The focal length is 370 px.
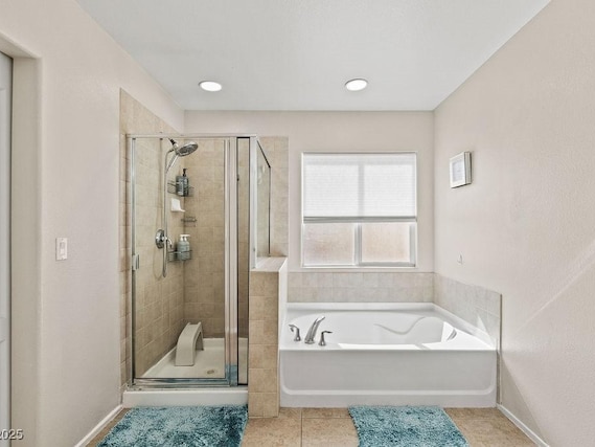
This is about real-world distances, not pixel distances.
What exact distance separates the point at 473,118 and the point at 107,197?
2.60 metres

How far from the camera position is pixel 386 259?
11.9 feet

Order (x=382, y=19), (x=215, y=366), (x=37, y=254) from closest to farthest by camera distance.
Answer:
(x=37, y=254)
(x=382, y=19)
(x=215, y=366)

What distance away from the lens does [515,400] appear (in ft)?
7.28

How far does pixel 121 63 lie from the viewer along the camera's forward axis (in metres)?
2.35

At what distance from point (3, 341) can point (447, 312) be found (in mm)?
3077

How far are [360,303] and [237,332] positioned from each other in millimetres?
1521

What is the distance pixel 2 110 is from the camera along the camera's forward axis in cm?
158

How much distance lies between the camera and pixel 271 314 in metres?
2.33

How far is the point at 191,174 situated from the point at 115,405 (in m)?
1.55

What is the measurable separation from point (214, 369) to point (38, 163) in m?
1.62

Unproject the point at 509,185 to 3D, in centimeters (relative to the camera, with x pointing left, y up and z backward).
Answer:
(-131, 23, -226)

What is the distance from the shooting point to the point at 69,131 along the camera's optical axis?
184 cm

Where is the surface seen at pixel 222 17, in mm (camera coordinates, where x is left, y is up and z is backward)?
(411, 1125, -1999)

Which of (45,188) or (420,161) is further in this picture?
(420,161)

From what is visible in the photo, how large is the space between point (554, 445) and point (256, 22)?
2734 millimetres

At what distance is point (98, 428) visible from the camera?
2121 mm

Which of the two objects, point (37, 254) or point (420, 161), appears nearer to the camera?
point (37, 254)

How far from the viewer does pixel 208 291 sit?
2430 mm

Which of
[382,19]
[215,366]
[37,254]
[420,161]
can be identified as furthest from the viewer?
[420,161]

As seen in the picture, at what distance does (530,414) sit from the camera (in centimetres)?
206

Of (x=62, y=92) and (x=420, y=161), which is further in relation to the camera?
(x=420, y=161)

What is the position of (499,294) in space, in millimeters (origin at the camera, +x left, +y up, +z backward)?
(-1319, -465, -2389)
